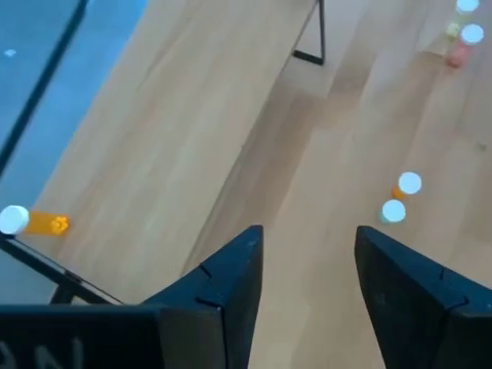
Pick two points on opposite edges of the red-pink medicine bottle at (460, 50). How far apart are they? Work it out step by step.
Physical size ≈ 6.8 cm
Endpoints: (450, 66), (478, 24)
Size in pixels = √((478 - 450)² + (66 - 24)²) = 50 px
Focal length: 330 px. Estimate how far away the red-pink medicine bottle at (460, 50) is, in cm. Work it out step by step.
Distance from the camera = focal length · physical size / size in pixels = 330 · 6.8 / 50 = 44.9 cm
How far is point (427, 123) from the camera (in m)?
0.480
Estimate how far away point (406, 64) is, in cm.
50.4
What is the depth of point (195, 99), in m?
0.376
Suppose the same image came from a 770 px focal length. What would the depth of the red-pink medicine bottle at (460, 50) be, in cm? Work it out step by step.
Distance from the camera = focal length · physical size / size in pixels = 770 · 6.8 / 50 = 104.7 cm
